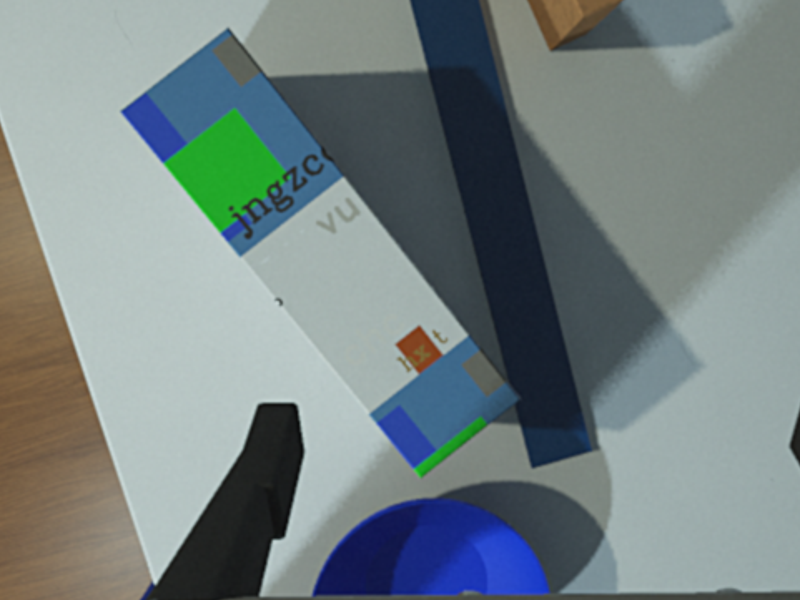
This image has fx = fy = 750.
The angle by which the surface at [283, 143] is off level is 0 deg.
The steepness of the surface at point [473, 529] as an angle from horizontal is 40 deg.
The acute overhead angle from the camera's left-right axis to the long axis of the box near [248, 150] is 52 deg.
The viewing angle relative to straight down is 6 deg.
